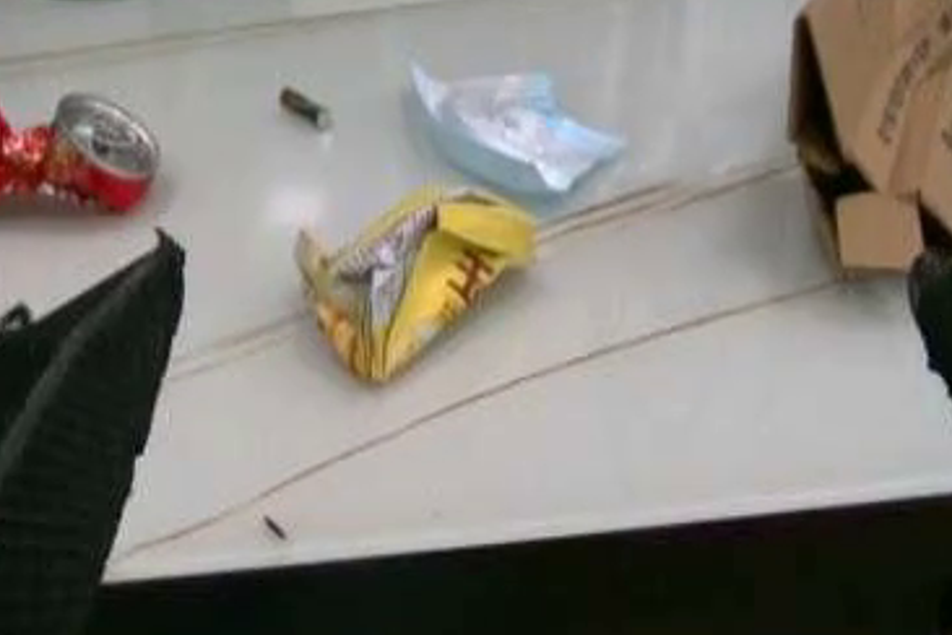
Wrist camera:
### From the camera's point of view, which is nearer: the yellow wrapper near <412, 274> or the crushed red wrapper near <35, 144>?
yellow wrapper

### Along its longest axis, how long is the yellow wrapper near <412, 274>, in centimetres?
9.6

